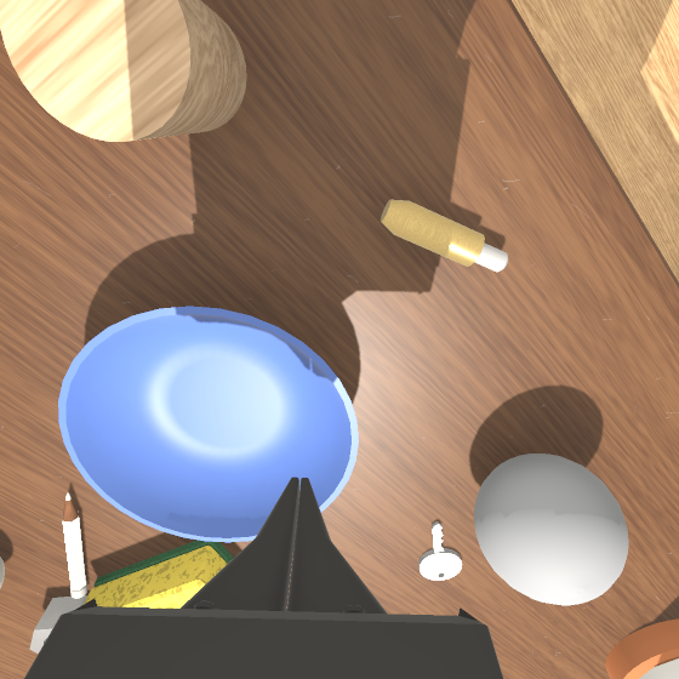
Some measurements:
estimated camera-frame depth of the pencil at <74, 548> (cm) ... 25.3
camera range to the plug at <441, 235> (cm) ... 16.8
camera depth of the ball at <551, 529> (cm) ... 18.3
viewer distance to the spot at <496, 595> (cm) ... 29.1
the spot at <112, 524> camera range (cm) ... 25.6
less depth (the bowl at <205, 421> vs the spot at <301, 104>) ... spot at <301, 104>
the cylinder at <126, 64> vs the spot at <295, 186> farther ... spot at <295, 186>
